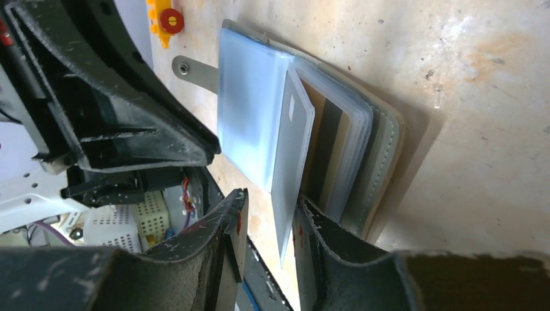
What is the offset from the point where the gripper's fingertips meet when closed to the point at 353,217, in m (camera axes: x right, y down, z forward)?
(0.039, 0.007, -0.022)

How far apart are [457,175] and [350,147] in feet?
0.12

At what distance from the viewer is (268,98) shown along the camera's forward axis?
0.17m

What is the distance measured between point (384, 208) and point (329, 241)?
0.169ft

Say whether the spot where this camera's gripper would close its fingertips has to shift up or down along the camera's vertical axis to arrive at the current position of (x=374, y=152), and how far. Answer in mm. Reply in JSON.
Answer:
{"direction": "up", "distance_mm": 22}

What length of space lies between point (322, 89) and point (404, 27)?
1.52 inches

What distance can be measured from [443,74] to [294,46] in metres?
0.09

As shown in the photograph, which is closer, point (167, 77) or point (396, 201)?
point (396, 201)

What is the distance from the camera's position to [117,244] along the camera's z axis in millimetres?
694

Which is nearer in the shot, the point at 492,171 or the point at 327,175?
the point at 492,171

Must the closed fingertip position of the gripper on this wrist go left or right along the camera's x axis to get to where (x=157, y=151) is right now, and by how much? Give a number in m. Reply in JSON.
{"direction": "left", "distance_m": 0.071}

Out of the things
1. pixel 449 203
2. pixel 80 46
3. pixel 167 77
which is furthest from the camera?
pixel 167 77

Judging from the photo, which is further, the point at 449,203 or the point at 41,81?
the point at 41,81

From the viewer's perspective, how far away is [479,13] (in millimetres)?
77

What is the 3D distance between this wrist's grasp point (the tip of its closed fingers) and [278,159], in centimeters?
2.9

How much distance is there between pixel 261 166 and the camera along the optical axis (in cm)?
19.7

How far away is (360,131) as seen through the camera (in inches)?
4.21

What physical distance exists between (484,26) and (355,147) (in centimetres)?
5.4

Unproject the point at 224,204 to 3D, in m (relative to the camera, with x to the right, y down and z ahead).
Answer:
(-0.021, 0.020, 0.117)

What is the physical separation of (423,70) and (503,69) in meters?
0.02

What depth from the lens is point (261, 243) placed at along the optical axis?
0.25m

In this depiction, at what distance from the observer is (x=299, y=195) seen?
0.436 feet

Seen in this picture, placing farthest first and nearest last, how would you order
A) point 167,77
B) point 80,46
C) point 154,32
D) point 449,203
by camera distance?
point 167,77, point 154,32, point 80,46, point 449,203

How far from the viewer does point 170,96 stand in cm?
18.4

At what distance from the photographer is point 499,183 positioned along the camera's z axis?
0.08 metres

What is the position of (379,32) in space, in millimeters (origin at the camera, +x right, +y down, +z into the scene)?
(40, -48, 105)

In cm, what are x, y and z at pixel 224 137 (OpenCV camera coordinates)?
(-4.1, -1.6, 22.6)
